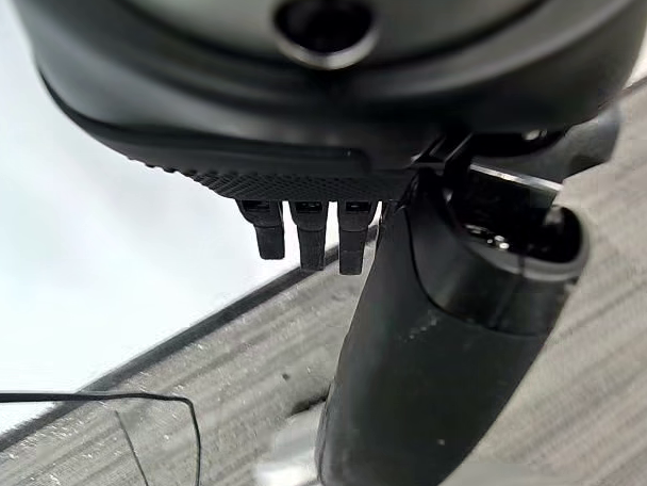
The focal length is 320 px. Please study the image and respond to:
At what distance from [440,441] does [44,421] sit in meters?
0.798

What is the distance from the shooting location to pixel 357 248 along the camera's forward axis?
161 mm

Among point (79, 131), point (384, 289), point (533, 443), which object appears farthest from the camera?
point (533, 443)

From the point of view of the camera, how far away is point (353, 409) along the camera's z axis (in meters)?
0.085

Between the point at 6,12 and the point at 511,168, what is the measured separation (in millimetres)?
193

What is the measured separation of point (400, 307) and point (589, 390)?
0.699 m

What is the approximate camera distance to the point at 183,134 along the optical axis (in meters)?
0.056

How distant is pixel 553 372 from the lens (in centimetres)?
55.0

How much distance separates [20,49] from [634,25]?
0.209m

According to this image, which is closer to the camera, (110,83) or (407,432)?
(110,83)

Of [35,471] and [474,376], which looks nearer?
[474,376]

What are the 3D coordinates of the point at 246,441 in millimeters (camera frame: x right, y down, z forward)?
(-134, 345, 559)

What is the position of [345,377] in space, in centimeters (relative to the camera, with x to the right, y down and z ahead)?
(0.6, 3.7, 8.7)

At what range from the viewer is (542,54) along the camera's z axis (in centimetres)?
4.1

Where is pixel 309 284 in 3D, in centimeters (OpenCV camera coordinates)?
(-2.8, 8.0, 62.7)

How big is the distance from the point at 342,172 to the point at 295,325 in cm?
57.2

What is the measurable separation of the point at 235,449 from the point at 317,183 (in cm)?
62.1

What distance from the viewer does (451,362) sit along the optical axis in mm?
64

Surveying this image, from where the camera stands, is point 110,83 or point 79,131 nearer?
point 110,83

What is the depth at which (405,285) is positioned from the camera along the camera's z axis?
64 millimetres

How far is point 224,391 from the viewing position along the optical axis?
1.915 feet

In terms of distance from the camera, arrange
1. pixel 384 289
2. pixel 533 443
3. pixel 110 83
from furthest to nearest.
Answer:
pixel 533 443
pixel 384 289
pixel 110 83

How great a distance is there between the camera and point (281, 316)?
613mm
